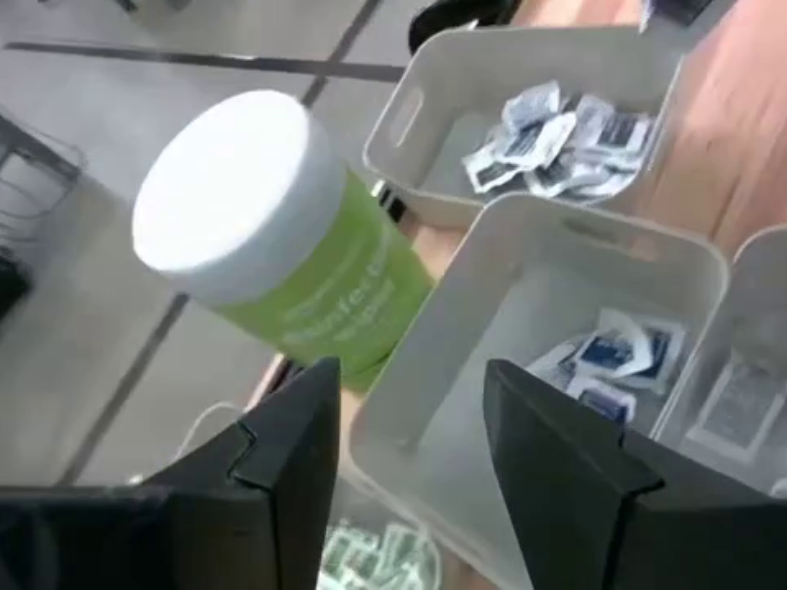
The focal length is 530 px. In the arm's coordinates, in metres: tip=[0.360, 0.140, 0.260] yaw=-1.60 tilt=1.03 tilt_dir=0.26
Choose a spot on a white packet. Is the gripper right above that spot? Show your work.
White packet: pixel (746, 400)
Going straight down, the gripper lands at: (578, 561)
Gap right in the image ≈ 0.104 m
Gap up in the image ≈ 0.072 m
Image right, in the arm's axes = (cos(yaw), sin(yaw)) = (cos(-1.60), sin(-1.60)) = (-0.029, -1.000)
Image up, in the arm's axes = (-sin(yaw), cos(yaw)) = (1.000, -0.029)
Move = gap right × image right + gap up × image up = 0.104 × (-0.029, -1.000) + 0.072 × (1.000, -0.029) = (0.069, -0.106) m
Goal = tip + move = (0.360, 0.140) + (0.069, -0.106) = (0.429, 0.034) m
Length of the move = √(0.069² + (-0.106)²) = 0.126 m
Lined up (within 0.02 m)? 0.126 ≥ 0.02, so no
